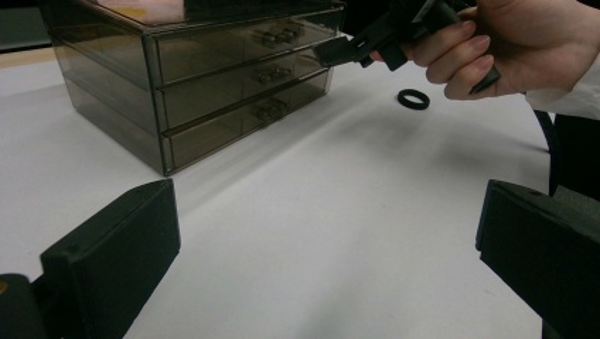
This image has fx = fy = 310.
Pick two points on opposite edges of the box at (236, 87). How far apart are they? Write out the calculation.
Actual span ~ 26.0 cm
Edges: (68, 87), (327, 87)
Span in the image = 327 - 68 = 259 px
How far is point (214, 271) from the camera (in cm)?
18.0
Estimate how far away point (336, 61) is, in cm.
28.1
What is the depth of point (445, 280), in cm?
20.0
